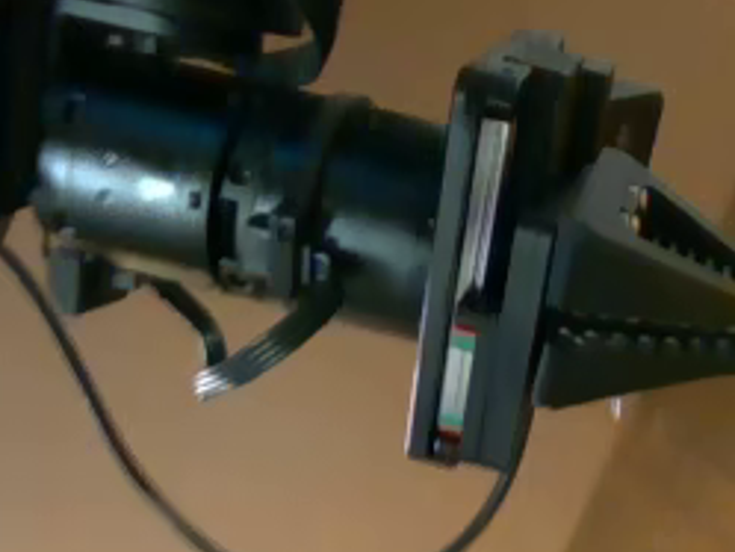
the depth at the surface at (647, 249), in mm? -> 210 mm
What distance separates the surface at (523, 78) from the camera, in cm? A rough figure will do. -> 20 cm
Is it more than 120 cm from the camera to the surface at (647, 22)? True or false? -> False
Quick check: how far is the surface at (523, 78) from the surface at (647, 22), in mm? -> 757 mm
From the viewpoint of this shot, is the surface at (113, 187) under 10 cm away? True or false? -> False
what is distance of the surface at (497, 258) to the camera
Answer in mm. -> 217 mm
